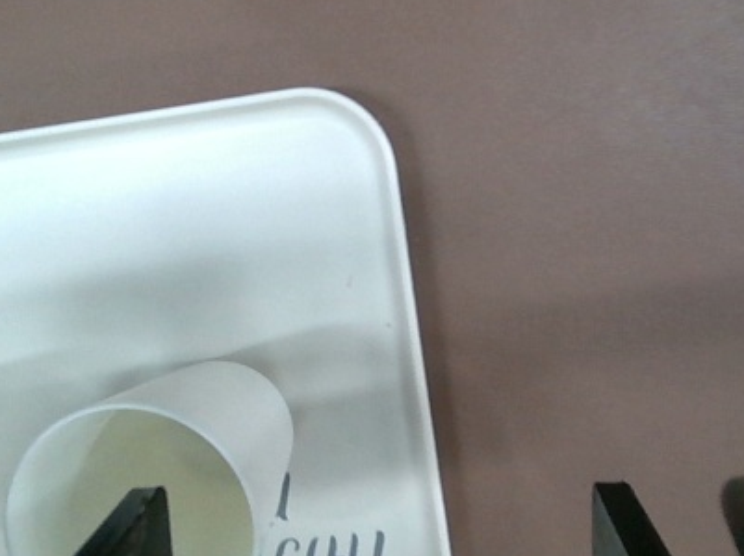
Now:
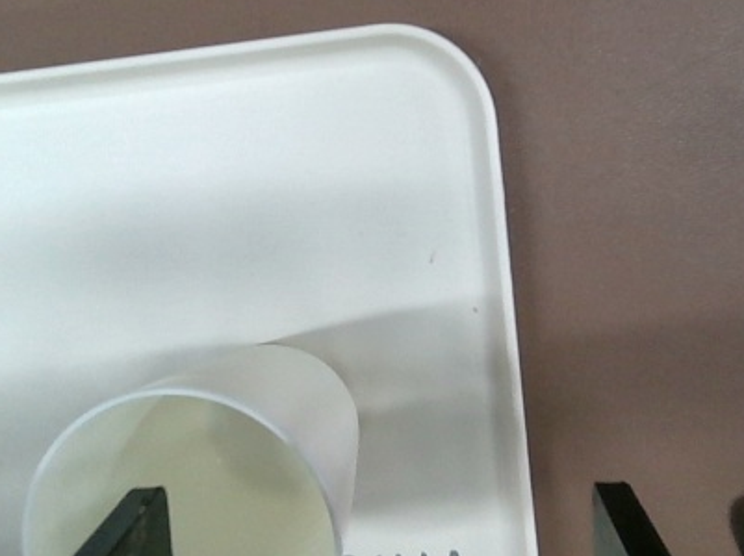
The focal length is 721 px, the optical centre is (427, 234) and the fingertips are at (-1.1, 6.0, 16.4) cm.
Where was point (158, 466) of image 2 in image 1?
[115, 469]
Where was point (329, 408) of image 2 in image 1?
[259, 412]
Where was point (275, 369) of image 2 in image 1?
[214, 383]
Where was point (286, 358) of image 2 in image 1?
[224, 372]
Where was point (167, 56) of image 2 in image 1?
[116, 119]
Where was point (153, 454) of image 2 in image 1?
[110, 459]
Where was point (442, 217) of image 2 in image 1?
[355, 248]
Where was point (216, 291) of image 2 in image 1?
[163, 317]
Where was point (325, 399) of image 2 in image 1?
[257, 406]
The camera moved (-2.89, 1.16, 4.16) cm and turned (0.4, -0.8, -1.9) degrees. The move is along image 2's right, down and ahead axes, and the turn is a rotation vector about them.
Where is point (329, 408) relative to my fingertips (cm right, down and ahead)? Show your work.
In image 1: (259, 412)
Lens distortion: small
Corrected for the turn = (259, 412) rotated by (-0.4, 0.8, 1.9) degrees = (263, 411)
Shift in x = 263 - 329 = -66 px
Pixels from centre = 263 - 427 = -164 px
Depth = (focal length × move right - pixels from centre × move ahead) / shift = (721 × (-2.89) - (-164) × 4.16) / (-66) = (-2083.69 - (-682.24)) / (-66) = -1401.45 / (-66) = 21.2 cm
Right of the camera = (x - centre x) × depth / focal length = (329 - 427) × 21.2 / 721 = -2.9 cm
Down from the camera = (y - centre y) × depth / focal length = (408 - 234) × 21.2 / 721 = 5.1 cm
From the fingertips = (right, down, depth) - fingertips = (-2.9, 5.1, 21.2) - (-1.1, 6.0, 16.4) = (-1.8, -0.9, 4.8) cm
Would closing now pinch that exact spot? no
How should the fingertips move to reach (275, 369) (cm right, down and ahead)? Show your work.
In image 1: (214, 383)
Lens distortion: small
Corrected for the turn = (214, 383) rotated by (-0.4, 0.8, 1.9) degrees = (220, 381)
Shift in x = 220 - 275 = -55 px
Pixels from centre = 220 - 427 = -207 px
Depth = (focal length × move right - pixels from centre × move ahead) / shift = (721 × (-2.89) - (-207) × 4.16) / (-55) = (-2083.69 - (-861.12)) / (-55) = -1222.57 / (-55) = 22.2 cm
Right of the camera = (x - centre x) × depth / focal length = (275 - 427) × 22.2 / 721 = -4.7 cm
Down from the camera = (y - centre y) × depth / focal length = (369 - 234) × 22.2 / 721 = 4.2 cm
From the fingertips = (right, down, depth) - fingertips = (-4.7, 4.2, 22.2) - (-1.1, 6.0, 16.4) = (-3.6, -1.8, 5.8) cm
Would closing now pinch that exact spot? no
